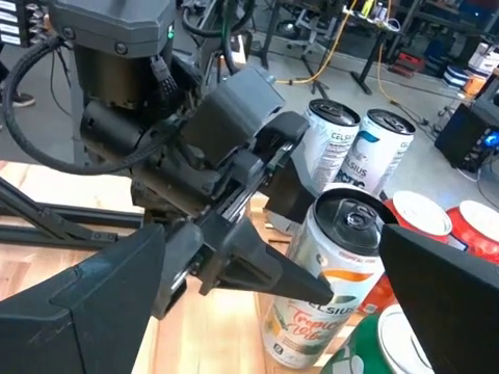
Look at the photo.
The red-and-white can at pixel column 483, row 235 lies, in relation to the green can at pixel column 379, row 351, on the right side of it in the image.
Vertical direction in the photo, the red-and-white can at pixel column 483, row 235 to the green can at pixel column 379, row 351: down.
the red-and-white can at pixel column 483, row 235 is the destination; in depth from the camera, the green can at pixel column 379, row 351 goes farther
